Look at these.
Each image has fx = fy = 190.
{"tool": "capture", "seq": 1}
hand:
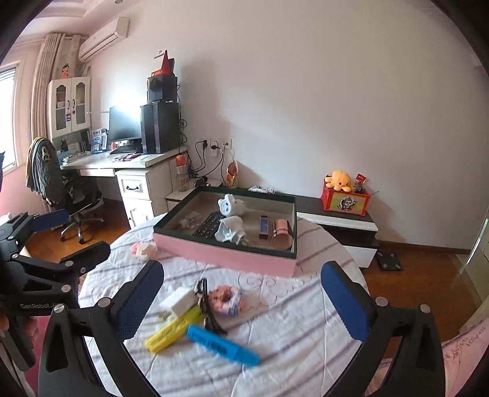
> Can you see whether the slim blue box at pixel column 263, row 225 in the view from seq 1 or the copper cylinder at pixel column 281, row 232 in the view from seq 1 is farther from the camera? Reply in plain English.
Between the slim blue box at pixel column 263, row 225 in the view from seq 1 and the copper cylinder at pixel column 281, row 232 in the view from seq 1, the object deeper in the scene is the slim blue box.
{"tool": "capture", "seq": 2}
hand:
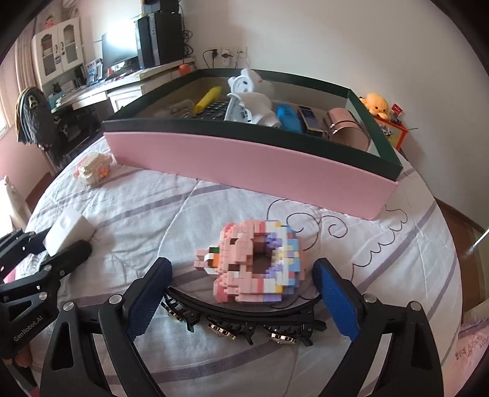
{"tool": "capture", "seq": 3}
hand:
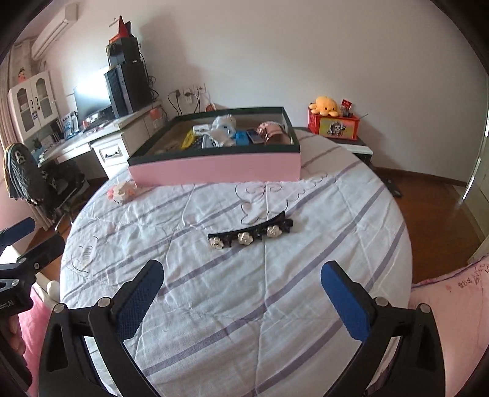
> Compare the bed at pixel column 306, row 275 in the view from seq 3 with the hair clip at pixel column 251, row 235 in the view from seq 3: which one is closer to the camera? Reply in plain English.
Depth-wise, of the bed at pixel column 306, row 275 in the view from seq 3 and the hair clip at pixel column 251, row 235 in the view from seq 3, the nearer is the bed.
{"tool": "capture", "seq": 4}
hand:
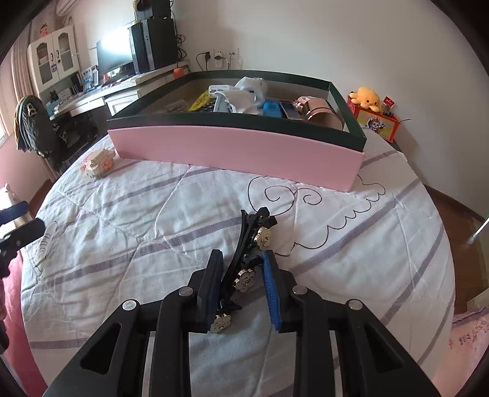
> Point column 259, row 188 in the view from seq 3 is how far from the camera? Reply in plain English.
Relative to the camera, point column 259, row 188 in the view from seq 3 sits at a depth of 263 mm.
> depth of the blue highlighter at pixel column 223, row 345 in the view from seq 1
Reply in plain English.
The range from the camera to the blue highlighter at pixel column 223, row 345 in the view from seq 1 is 188 mm.
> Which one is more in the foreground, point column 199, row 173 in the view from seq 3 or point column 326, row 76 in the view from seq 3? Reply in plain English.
Of point column 199, row 173 in the view from seq 3 and point column 326, row 76 in the view from seq 3, the lower depth value goes to point column 199, row 173 in the view from seq 3.
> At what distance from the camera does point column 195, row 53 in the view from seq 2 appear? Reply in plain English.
The distance from the camera to point column 195, row 53 in the view from seq 2 is 928 mm.
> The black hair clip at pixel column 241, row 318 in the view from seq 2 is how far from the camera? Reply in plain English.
As far as I can tell, the black hair clip at pixel column 241, row 318 in the view from seq 2 is 85 mm from the camera.
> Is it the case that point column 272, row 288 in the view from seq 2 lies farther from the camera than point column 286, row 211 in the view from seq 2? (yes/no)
No
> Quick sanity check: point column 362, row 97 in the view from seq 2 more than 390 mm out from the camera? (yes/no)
Yes
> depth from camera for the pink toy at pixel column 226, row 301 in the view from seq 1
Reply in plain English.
Seen from the camera, the pink toy at pixel column 226, row 301 in the view from seq 1 lies at a depth of 255 mm.
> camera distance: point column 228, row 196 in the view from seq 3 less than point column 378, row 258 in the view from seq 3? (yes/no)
No
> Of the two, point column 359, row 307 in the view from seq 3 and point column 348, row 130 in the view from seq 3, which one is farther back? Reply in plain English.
Between point column 359, row 307 in the view from seq 3 and point column 348, row 130 in the view from seq 3, the greater distance from the camera belongs to point column 348, row 130 in the view from seq 3.
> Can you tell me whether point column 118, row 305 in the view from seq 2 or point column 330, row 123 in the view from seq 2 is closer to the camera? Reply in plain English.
In the depth comparison of point column 118, row 305 in the view from seq 2 and point column 330, row 123 in the view from seq 2, the closer one is point column 118, row 305 in the view from seq 2.
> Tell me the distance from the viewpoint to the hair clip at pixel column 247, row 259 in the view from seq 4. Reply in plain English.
The hair clip at pixel column 247, row 259 in the view from seq 4 lies at roughly 108 mm from the camera.
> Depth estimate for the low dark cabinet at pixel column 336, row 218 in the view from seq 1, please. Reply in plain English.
The low dark cabinet at pixel column 336, row 218 in the view from seq 1 sits 1109 mm from the camera.
